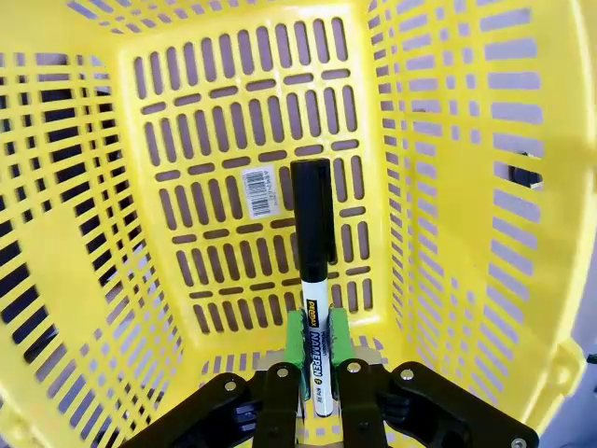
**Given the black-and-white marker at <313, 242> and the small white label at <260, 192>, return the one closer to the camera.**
The black-and-white marker sits closer.

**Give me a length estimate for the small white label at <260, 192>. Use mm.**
38 mm end to end.

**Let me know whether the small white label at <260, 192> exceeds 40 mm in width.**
no

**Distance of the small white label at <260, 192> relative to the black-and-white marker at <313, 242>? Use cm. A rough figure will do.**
It's about 13 cm.

